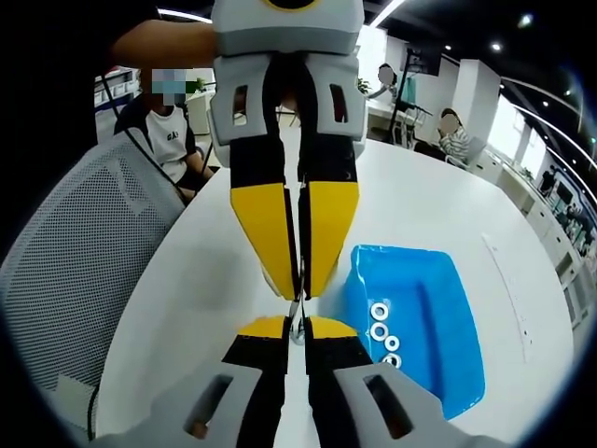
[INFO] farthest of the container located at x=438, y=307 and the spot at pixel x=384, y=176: The spot at pixel x=384, y=176
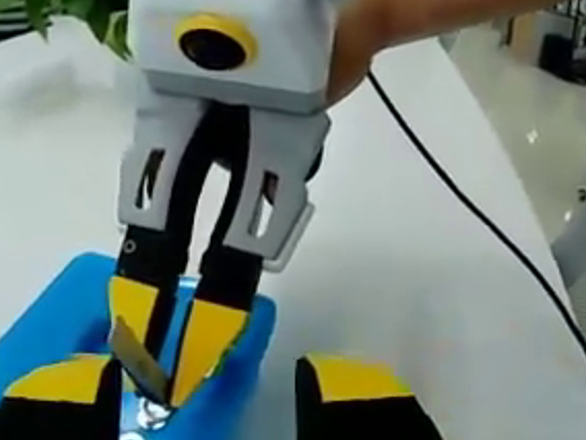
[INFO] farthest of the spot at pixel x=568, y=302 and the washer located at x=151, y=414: The spot at pixel x=568, y=302
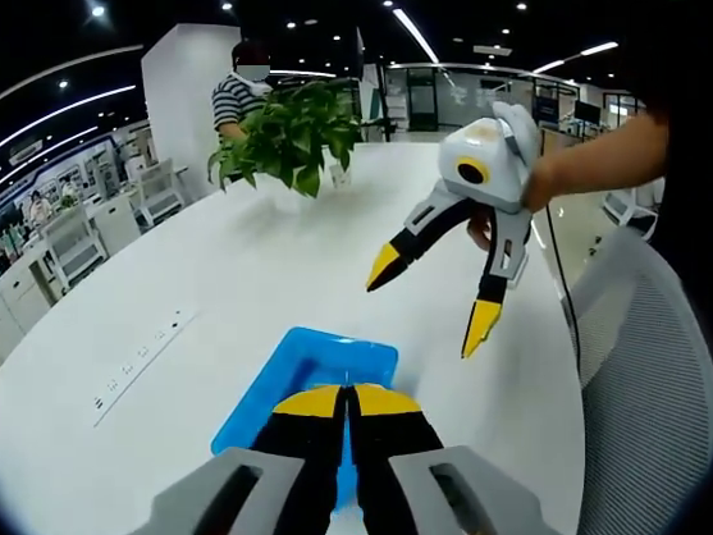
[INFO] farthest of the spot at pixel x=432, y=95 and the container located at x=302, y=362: The spot at pixel x=432, y=95
